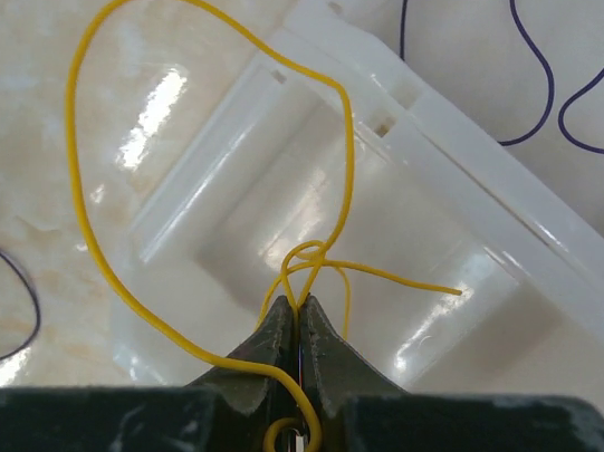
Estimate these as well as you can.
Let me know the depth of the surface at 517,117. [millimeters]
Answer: 185 mm, roughly.
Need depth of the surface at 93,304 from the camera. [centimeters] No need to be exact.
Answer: About 23 cm.
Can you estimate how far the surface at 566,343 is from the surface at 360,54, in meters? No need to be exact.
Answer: Roughly 0.15 m in a straight line.
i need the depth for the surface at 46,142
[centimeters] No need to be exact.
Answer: Depth: 23 cm.
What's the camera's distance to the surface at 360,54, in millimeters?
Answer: It's about 123 mm away.
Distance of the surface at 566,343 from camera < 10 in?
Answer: yep
